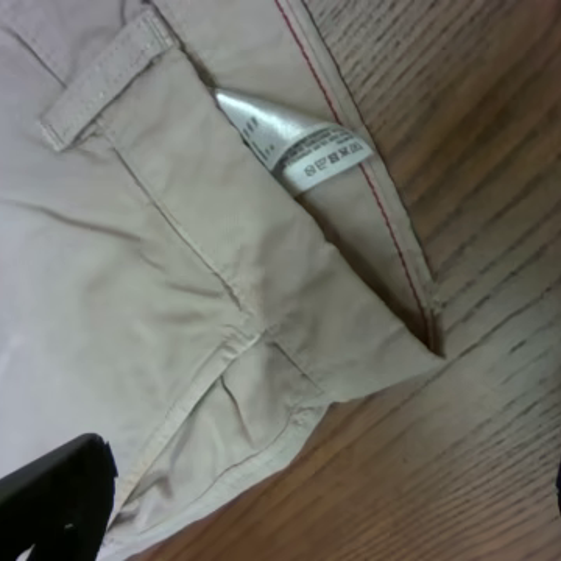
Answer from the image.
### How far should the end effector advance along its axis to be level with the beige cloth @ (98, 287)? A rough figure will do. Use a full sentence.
In the pointing direction, the distance still to close between the jaws and the beige cloth @ (98, 287) is 103mm.

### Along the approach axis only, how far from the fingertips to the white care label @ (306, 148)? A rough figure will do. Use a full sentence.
Along the tool axis, the white care label @ (306, 148) sits beyond the tool tip by 80mm.

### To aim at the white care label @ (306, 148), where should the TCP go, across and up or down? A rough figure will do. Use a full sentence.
To line the gripper up with the white care label @ (306, 148), it should move 9mm to the left and 44mm up.

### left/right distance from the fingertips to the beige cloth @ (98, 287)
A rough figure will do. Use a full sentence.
In the left-right direction, the beige cloth @ (98, 287) is displaced from the claw by 92mm to the left.

